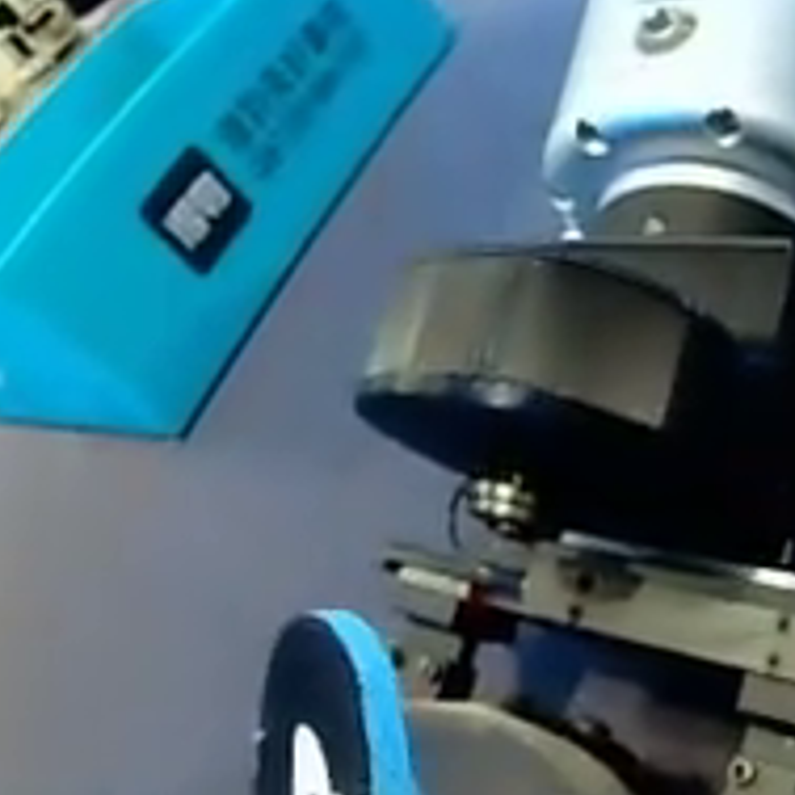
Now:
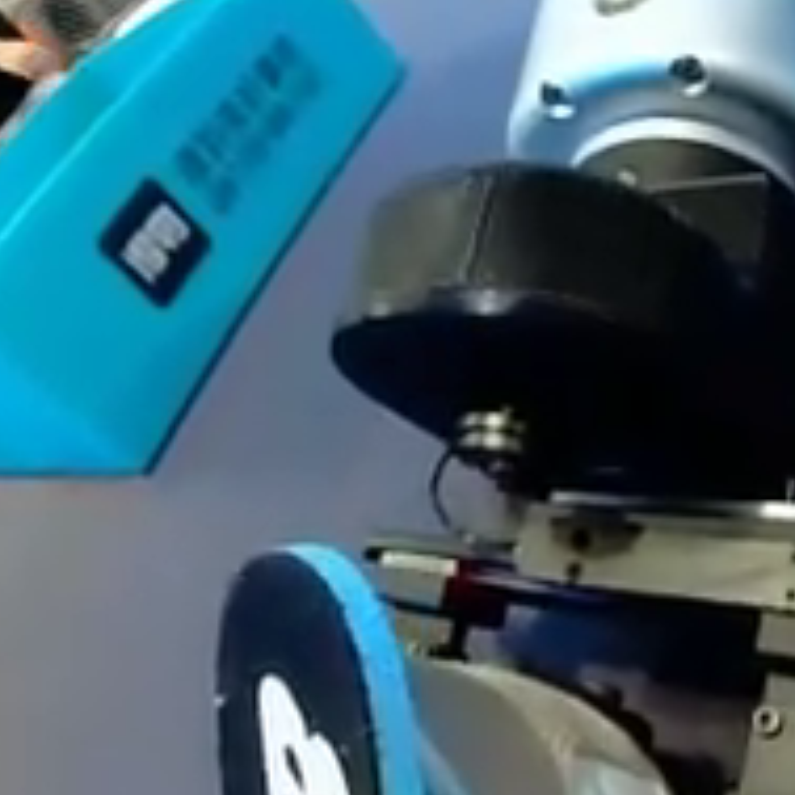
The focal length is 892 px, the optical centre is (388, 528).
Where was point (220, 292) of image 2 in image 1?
[260, 260]
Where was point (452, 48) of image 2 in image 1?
[503, 14]
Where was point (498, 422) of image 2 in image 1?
[507, 493]
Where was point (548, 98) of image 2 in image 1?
[583, 134]
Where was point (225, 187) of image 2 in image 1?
[268, 153]
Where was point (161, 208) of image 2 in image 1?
[204, 175]
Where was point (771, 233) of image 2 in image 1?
[793, 296]
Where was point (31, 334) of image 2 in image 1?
[72, 300]
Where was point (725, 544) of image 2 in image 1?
[717, 604]
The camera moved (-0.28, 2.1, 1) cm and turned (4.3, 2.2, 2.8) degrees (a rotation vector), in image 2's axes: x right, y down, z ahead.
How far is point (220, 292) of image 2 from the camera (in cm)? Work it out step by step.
Match in image 1: (260, 260)
Lens distortion: too large to triangulate
Estimated depth ≈ 48.7 cm
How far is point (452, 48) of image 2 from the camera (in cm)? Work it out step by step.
Match in image 1: (503, 14)
Lens distortion: too large to triangulate
Estimated depth ≈ 58.2 cm
